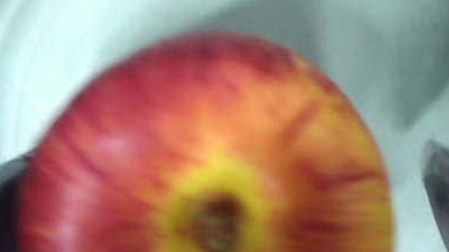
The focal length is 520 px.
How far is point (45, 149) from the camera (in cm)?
8.6
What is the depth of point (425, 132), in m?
0.14
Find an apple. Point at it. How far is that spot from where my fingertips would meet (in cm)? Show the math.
Where the fingertips would meet: at (244, 155), depth ≈ 13.4 cm
Apple: at (211, 171), depth ≈ 8.1 cm
Ahead = object depth - fingertip depth = 8.1 - 13.4 = -5.3 cm
Right of the fingertips ≈ -0.5 cm
Down from the fingertips ≈ -0.8 cm
Distance = √(ahead² + right² + down²) = √((-5.3)² + (-0.5)² + (-0.8)²) = 5.4 cm
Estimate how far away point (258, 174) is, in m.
0.08
